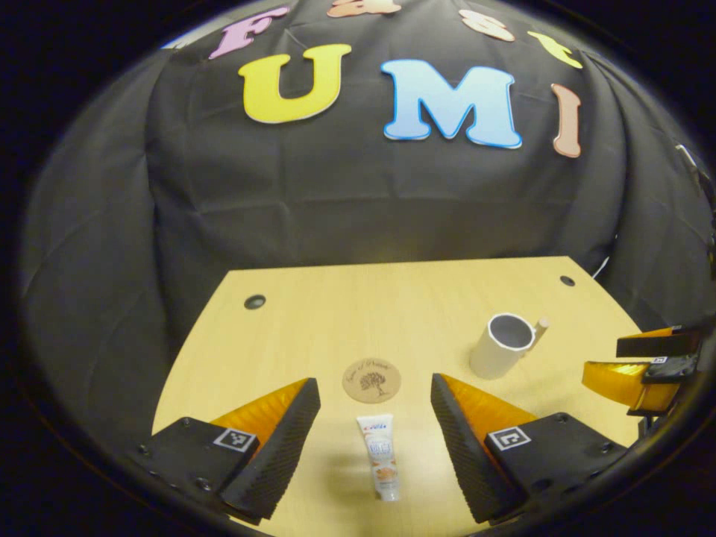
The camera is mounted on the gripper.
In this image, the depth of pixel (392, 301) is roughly 0.522 m.
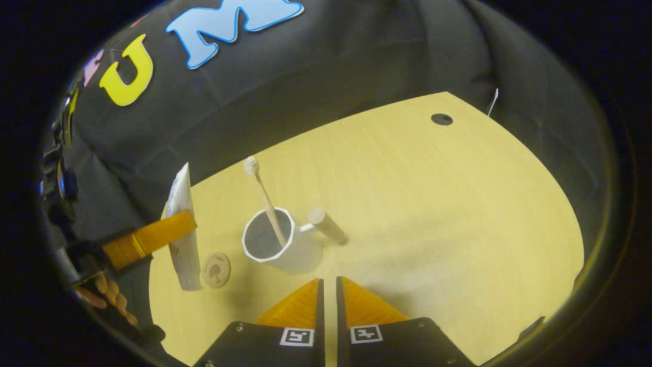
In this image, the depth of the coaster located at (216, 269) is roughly 0.312 m.
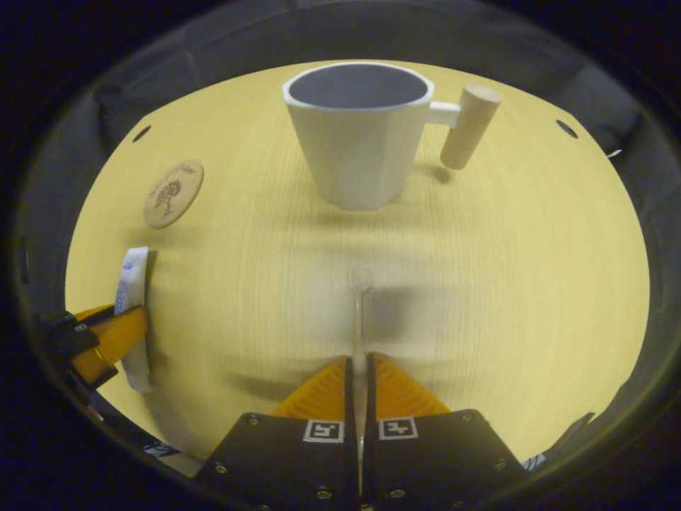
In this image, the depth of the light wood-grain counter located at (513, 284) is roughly 0.159 m.
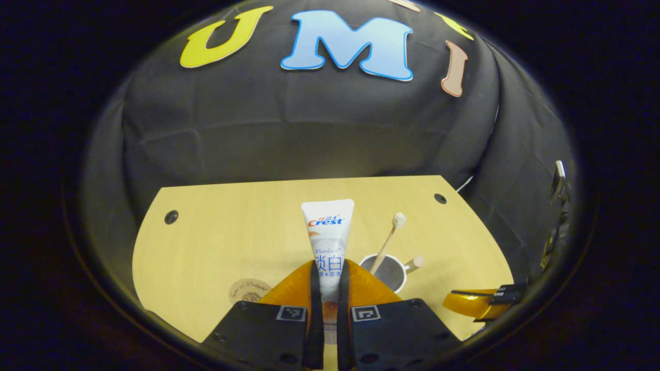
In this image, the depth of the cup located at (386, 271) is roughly 0.225 m.
